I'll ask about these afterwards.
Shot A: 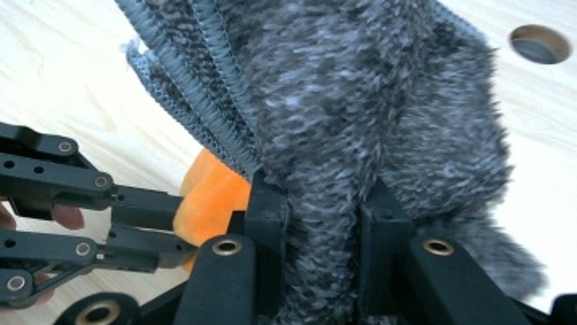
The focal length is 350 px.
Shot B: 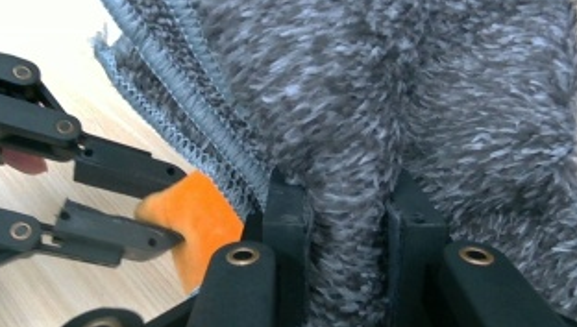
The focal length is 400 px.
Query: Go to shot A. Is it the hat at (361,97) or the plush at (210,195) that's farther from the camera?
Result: The plush
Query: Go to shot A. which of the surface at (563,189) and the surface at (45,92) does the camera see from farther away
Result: The surface at (45,92)
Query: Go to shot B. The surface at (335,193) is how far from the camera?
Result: 8.3cm
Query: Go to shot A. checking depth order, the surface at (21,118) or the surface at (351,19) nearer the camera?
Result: The surface at (351,19)
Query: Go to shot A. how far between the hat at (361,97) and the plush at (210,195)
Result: 8.4cm
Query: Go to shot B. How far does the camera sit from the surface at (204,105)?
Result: 9.5cm
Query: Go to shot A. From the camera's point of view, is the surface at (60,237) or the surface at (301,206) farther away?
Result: The surface at (60,237)
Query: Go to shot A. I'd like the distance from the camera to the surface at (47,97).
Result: 30.6cm
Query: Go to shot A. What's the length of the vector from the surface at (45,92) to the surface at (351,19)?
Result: 33.2cm
